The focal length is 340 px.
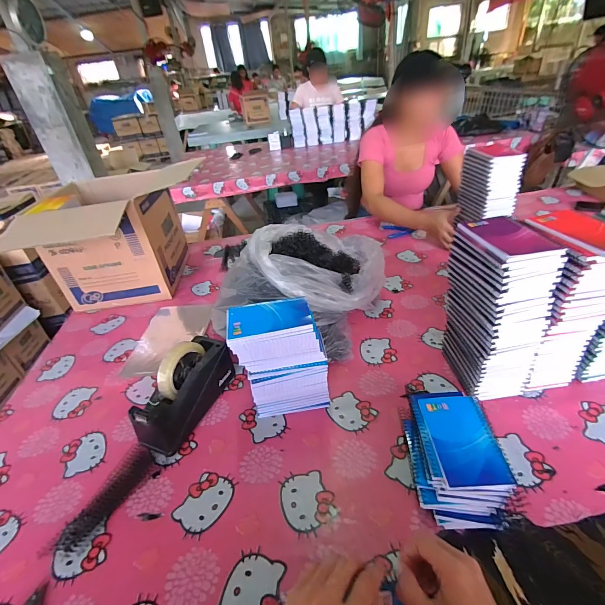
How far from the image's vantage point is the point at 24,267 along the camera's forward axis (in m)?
2.158

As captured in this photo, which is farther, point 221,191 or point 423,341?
point 221,191

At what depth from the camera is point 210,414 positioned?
64.2cm

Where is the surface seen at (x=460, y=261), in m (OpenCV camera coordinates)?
(0.258, -0.067, 0.550)

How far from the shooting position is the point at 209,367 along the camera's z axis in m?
0.642

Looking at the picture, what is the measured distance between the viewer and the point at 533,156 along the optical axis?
2257 millimetres

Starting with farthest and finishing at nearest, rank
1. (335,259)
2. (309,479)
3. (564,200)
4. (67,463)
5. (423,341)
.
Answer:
1. (564,200)
2. (335,259)
3. (423,341)
4. (67,463)
5. (309,479)

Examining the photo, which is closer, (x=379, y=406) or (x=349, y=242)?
(x=379, y=406)

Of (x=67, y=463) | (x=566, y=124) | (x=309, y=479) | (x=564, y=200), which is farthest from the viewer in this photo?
(x=566, y=124)

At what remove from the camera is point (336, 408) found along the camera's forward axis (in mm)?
625

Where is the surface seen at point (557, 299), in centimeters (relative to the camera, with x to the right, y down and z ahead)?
(37.3, -0.4, 49.3)

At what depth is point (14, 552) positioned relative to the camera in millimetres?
486

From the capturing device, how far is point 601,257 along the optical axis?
44.1 centimetres

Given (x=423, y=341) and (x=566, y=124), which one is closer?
(x=423, y=341)

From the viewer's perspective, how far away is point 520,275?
1.510 feet

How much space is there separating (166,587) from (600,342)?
2.438ft

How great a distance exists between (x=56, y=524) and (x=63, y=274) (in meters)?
0.661

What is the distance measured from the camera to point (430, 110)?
122.7 centimetres

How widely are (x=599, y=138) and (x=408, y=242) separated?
1.618 m

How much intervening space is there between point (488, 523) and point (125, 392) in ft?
2.255

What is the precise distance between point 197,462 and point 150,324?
1.549 ft

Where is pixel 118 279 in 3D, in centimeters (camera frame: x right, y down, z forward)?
(-53.2, -6.6, 97.3)

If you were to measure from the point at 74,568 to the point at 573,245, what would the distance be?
81.0 cm
